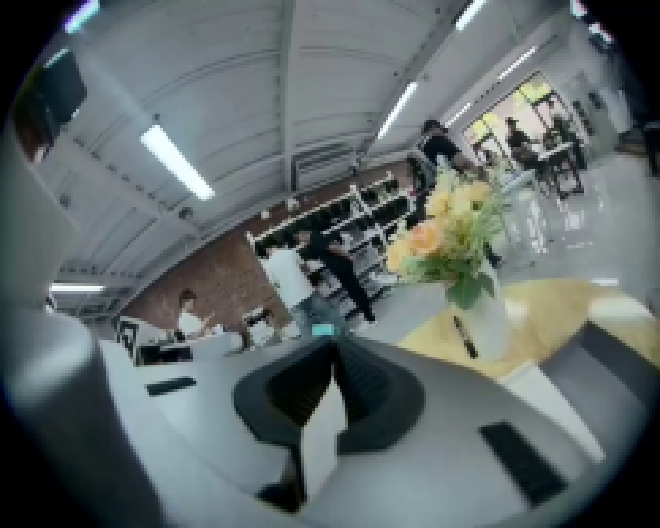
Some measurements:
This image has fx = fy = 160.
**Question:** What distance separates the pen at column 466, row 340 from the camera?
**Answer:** 0.25 m

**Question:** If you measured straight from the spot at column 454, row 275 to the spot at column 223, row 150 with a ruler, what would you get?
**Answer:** 2.46 m

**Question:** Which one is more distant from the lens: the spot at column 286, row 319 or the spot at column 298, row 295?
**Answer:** the spot at column 286, row 319

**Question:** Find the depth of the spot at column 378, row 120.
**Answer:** 2.31 m

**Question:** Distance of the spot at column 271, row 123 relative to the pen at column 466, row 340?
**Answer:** 2.53 m

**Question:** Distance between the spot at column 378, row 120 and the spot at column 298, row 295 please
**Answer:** 3.38 m

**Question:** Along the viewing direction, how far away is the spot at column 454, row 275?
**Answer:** 0.16 m

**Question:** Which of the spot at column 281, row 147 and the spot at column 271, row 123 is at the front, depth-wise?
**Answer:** the spot at column 271, row 123

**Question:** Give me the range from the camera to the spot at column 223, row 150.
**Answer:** 1.45 m

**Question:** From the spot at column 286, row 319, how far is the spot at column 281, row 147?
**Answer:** 2.92 m

